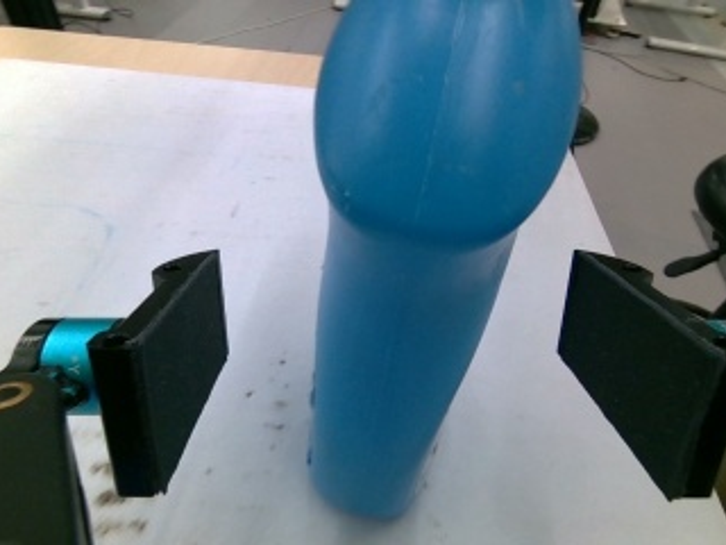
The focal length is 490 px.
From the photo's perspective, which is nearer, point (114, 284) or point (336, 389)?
point (336, 389)

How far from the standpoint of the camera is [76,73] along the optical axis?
1.408 ft

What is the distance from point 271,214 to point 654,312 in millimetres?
263

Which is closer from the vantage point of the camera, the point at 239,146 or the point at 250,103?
the point at 239,146

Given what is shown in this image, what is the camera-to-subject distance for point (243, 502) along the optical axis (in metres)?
0.19

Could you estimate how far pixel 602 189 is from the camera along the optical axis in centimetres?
148.1

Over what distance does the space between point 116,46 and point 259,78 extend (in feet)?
0.53

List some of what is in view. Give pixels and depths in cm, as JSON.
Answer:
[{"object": "blue bottle", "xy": [427, 298], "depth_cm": 10.7}]

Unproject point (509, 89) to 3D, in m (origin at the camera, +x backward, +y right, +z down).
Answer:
(-0.088, 0.026, -0.033)

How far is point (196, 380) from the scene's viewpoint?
0.09m

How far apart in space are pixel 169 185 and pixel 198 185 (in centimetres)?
1.9

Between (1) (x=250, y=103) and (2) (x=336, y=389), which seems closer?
(2) (x=336, y=389)

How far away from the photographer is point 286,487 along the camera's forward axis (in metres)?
0.20

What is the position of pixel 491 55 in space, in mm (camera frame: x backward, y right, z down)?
(-87, 23, -38)

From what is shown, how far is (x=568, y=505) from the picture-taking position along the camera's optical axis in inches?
8.00

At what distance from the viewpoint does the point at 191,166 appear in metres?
0.35

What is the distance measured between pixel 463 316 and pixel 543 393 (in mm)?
151

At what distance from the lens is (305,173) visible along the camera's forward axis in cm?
35.8
